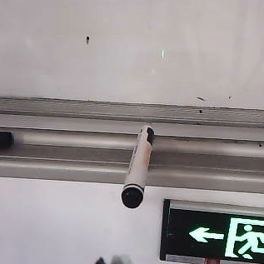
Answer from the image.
- how far away is the spot at pixel (255, 89) from the marker seen at (137, 165)
- 13.5 cm
- Is the spot at pixel (239, 115) nearer than 80 cm to the camera or not? Return a boolean.
- True
- So how far away from us is the marker seen at (137, 165) in this picture?
- 29.0 cm
- What's the camera's distance to the spot at pixel (136, 151)?
- 31.3 cm
- the depth at the spot at pixel (255, 132)?
- 35.8 cm
